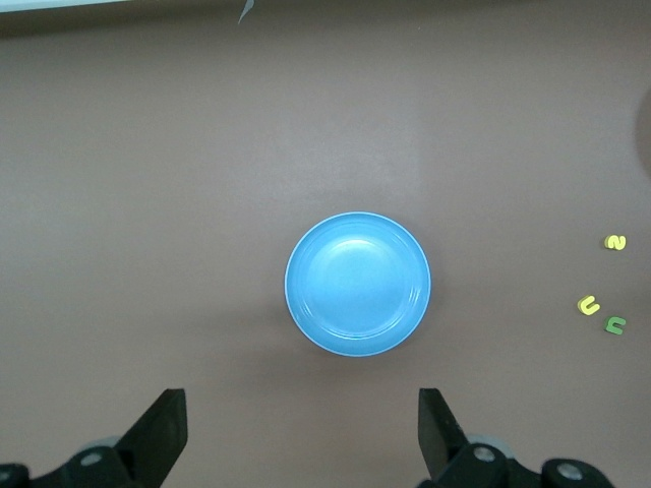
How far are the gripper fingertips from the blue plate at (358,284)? The gap between the jaw tips and the blue plate at (358,284) is about 390 millimeters.
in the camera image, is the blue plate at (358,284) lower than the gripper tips No.
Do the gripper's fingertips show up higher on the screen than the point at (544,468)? Yes.
